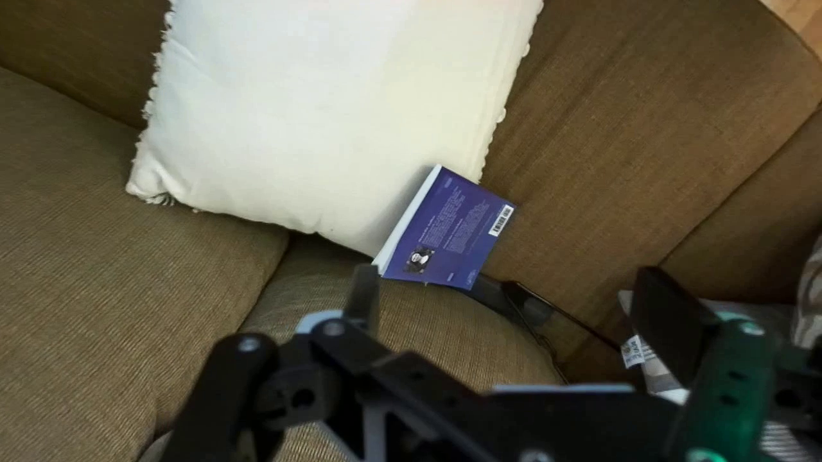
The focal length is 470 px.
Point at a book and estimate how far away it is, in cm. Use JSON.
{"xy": [447, 233], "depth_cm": 63.1}
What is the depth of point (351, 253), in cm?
70.8
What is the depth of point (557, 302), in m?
0.781
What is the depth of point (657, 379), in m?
0.709
